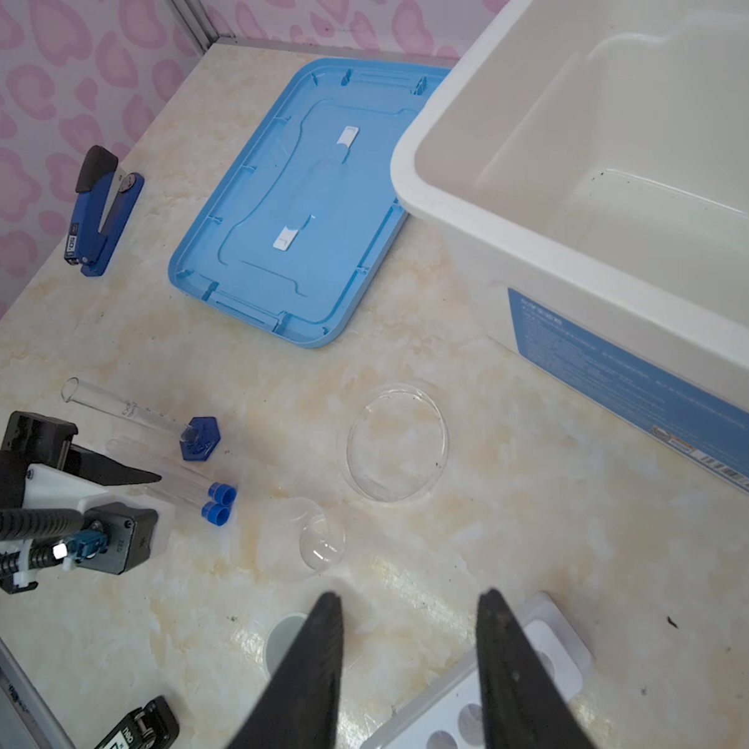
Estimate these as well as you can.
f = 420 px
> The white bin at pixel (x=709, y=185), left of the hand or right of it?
right
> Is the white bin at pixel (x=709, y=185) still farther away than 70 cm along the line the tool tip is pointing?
no
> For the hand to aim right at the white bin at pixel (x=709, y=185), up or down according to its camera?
up
